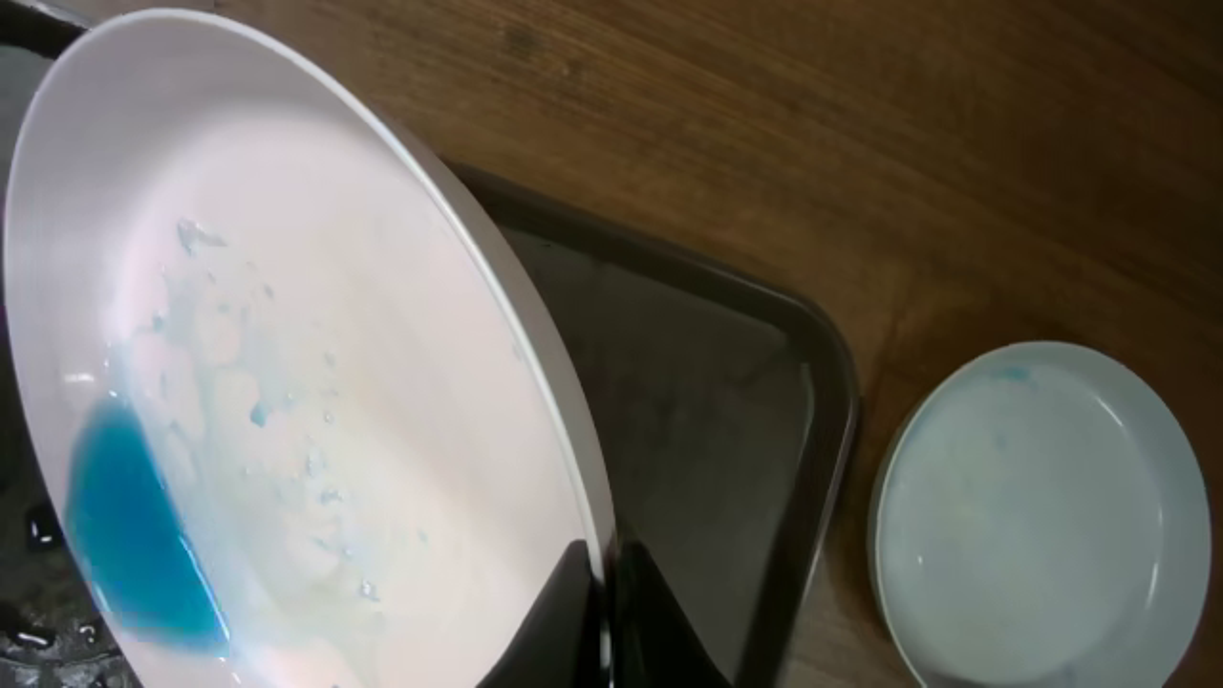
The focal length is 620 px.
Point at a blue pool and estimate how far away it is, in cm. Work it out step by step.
Position in the image: (132, 545)
Endpoints: (82, 430), (172, 647)
Apparent size = √((172 − 82)² + (647 − 430)²) = 235 px
Real size ≈ 5.9 cm
Distance = focal length × real size / apparent size = 620 × 5.9 / 235 = 15.6 cm
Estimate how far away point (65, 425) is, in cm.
15.0
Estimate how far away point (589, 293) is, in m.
0.268
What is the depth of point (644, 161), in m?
0.279
